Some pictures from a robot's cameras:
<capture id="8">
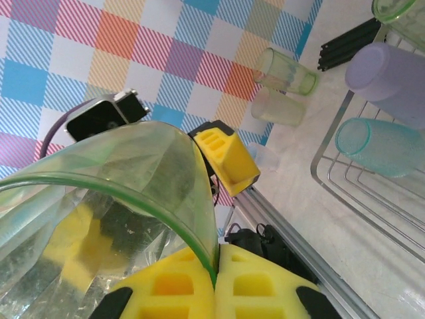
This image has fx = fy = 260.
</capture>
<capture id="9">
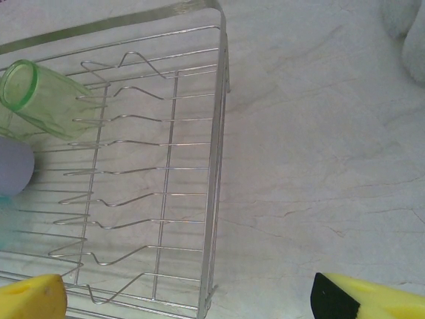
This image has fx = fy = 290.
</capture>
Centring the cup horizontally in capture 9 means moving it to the right.
